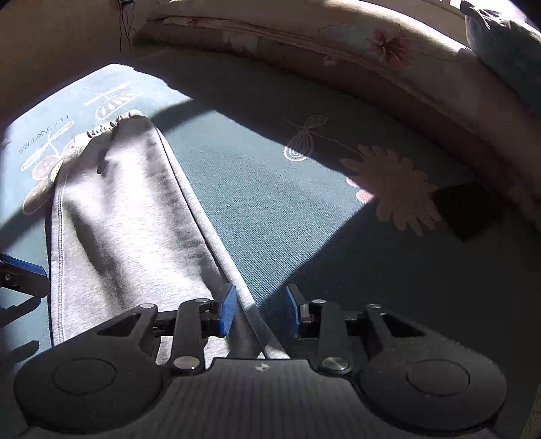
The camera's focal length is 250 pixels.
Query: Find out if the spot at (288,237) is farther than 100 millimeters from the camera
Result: yes
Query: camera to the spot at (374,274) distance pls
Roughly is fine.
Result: 212 millimeters
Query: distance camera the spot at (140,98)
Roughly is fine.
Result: 418 millimeters
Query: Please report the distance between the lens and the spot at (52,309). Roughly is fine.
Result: 169 millimeters
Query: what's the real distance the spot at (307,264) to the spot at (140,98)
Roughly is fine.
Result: 462 millimeters
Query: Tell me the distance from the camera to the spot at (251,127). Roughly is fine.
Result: 338 millimeters
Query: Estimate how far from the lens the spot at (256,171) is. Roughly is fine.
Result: 284 millimeters
